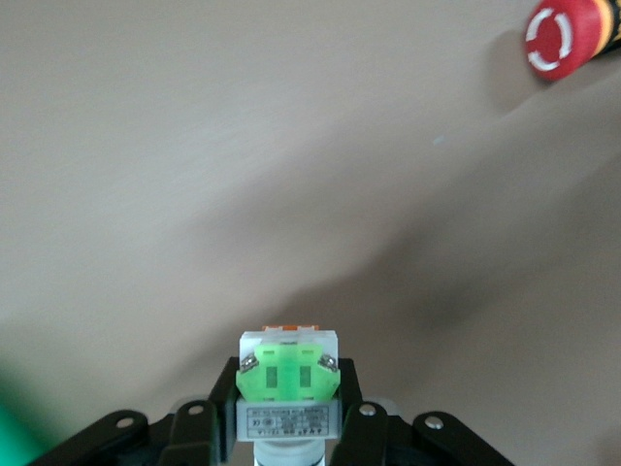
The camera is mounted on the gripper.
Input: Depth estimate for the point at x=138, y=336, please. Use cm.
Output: around 21.3 centimeters
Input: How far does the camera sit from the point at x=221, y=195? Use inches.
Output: around 8.0 inches
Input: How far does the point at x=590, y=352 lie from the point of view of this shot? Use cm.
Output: around 23.3 centimeters
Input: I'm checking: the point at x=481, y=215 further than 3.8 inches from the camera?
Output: yep
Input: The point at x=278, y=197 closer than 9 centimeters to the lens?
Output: nope
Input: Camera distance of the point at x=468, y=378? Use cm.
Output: around 23.0 centimeters
